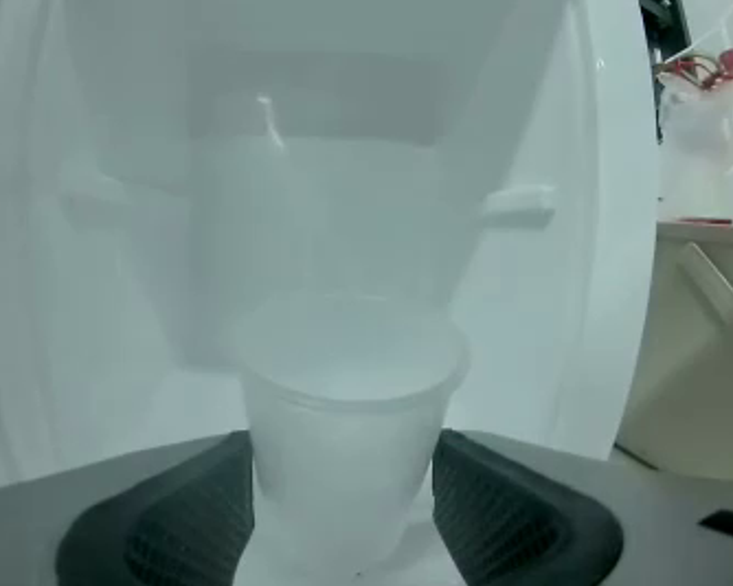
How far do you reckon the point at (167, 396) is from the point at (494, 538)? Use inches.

I'd say 9.4 inches.

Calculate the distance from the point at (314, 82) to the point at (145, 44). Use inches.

About 5.1 inches, straight-line.

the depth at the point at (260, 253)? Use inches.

Roughly 10.0 inches from the viewpoint.

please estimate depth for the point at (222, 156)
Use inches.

Approximately 9.1 inches.

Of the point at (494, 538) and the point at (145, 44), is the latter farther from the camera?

yes

